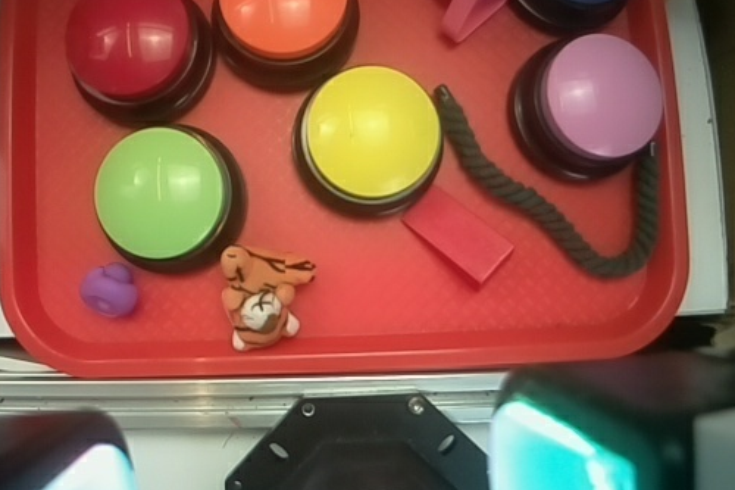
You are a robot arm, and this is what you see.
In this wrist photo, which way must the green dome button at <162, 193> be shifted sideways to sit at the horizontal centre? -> Right.
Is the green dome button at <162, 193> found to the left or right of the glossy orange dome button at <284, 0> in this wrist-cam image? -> Left.
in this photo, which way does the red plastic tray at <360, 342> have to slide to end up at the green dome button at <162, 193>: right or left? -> Left.
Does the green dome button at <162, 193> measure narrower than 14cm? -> Yep.
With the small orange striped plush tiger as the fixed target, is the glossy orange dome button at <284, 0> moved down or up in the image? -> Down.
